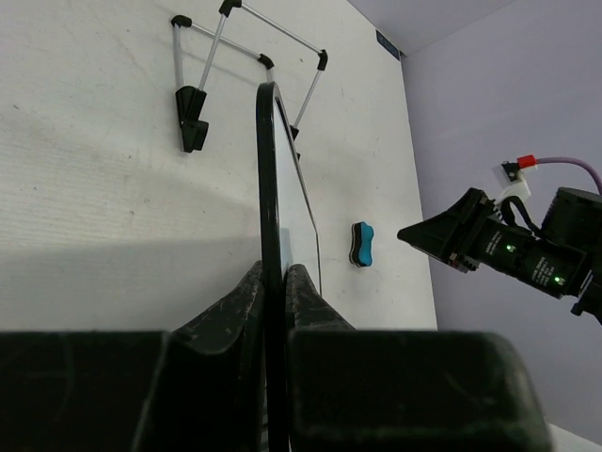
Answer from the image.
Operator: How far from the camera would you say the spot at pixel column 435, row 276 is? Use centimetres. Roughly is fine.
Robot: Its depth is about 86 centimetres.
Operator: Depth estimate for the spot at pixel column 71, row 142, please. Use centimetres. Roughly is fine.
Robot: Somewhere near 32 centimetres.
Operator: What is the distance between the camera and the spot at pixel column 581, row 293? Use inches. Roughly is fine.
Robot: 15 inches, roughly.
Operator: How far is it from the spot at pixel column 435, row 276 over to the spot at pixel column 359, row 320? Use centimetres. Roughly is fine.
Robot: Roughly 35 centimetres.
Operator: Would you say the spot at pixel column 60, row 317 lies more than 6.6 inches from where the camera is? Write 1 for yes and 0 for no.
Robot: 1
